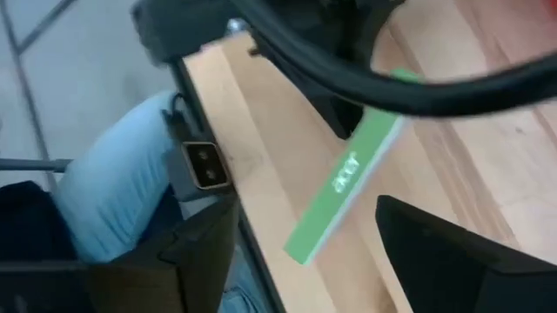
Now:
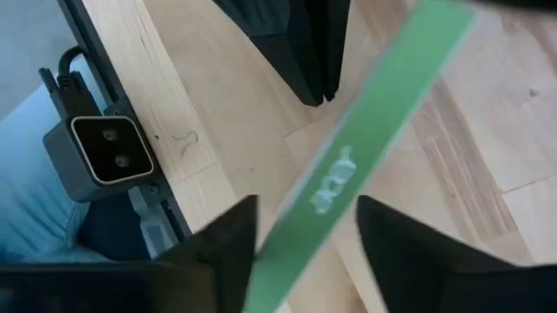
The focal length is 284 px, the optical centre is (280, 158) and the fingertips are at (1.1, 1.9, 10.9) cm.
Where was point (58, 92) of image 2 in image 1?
[172, 125]
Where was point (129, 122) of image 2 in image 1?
[213, 146]
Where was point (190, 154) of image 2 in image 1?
[255, 171]
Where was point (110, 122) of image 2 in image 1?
[203, 146]
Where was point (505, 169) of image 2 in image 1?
[500, 187]
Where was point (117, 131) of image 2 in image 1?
[206, 153]
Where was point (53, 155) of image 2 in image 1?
[169, 166]
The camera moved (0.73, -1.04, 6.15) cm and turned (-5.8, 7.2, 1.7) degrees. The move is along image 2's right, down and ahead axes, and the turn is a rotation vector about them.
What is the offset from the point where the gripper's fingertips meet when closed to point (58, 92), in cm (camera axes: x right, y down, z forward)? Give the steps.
In image 1: (172, 125)
Lens distortion: small
Without the rotation = (172, 125) rotated by (5.8, -7.2, -1.7) degrees = (125, 97)
Parallax in x = 125 − 58 = 67 px
Pixels from centre = 125 − 280 = -155 px
Depth = (focal length × move right − pixels from centre × move ahead) ÷ parallax = (284 × 0.73 − (-155) × 6.15) ÷ 67 = (207.32 − (-953.25)) ÷ 67 = 1160.57 ÷ 67 = 17.3 cm
Right of the camera ≈ -13.7 cm
Down from the camera ≈ -4.1 cm
From the fingertips = (right, down, depth) − fingertips = (-13.7, -4.1, 17.3) − (1.1, 1.9, 10.9) = (-14.8, -6.0, 6.4) cm
Between the fingers? no
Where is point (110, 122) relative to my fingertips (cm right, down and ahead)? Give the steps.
In image 1: (203, 146)
Lens distortion: small
Without the rotation = (203, 146) rotated by (5.8, -7.2, -1.7) degrees = (161, 119)
Parallax in x = 161 − 110 = 51 px
Pixels from centre = 161 − 280 = -119 px
Depth = (focal length × move right − pixels from centre × move ahead) ÷ parallax = (284 × 0.73 − (-119) × 6.15) ÷ 51 = (207.32 − (-731.85)) ÷ 51 = 939.17 ÷ 51 = 18.4 cm
Right of the camera = (x − centre x) × depth ÷ focal length = (110 − 280) × 18.4 ÷ 284 = -11.0 cm
Down from the camera = (y − centre y) × depth ÷ focal length = (122 − 158) × 18.4 ÷ 284 = -2.3 cm
From the fingertips = (right, down, depth) − fingertips = (-11.0, -2.3, 18.4) − (1.1, 1.9, 10.9) = (-12.1, -4.2, 7.5) cm
Between the fingers? no
